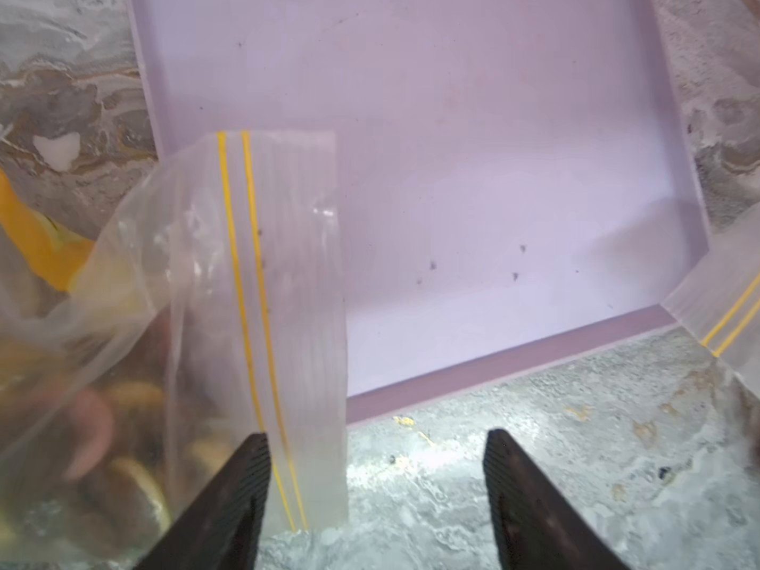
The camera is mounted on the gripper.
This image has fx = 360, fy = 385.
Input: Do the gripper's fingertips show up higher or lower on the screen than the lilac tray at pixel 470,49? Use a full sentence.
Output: The gripper's fingertips are lower in the image.
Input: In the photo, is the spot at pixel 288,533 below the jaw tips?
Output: Yes.
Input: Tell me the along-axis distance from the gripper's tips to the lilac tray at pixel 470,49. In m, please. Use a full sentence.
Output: The axial distance from the jaws to the lilac tray at pixel 470,49 is 0.158 m.
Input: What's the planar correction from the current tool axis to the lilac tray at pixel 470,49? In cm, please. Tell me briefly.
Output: Go 5.0 cm to the right and 8.9 cm up.
